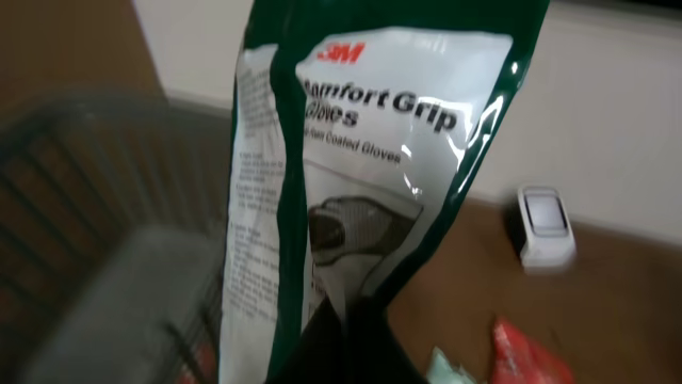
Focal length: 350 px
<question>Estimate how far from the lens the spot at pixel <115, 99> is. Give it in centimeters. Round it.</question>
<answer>43cm</answer>
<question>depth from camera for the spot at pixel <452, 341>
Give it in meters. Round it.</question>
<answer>0.53m</answer>
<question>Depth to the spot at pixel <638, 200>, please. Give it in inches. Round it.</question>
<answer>26in</answer>
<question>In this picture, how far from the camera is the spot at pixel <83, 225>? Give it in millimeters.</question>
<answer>472mm</answer>
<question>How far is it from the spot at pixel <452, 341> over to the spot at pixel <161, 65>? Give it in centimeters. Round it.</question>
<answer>72cm</answer>
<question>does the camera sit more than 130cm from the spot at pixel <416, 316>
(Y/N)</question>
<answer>N</answer>
